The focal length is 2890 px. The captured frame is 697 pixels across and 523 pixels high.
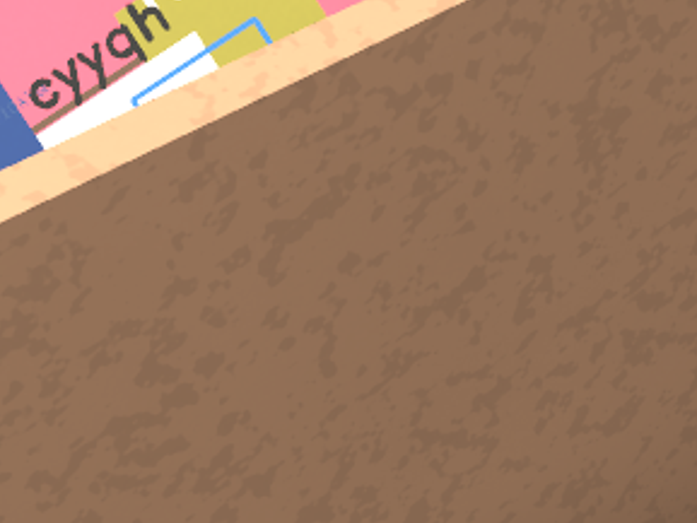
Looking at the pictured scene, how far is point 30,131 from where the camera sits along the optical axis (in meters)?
0.351

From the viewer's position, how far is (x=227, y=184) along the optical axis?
0.297 metres

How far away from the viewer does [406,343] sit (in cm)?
33.1

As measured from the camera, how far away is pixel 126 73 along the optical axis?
353mm

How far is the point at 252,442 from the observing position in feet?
1.067

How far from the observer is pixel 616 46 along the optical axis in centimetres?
32.1
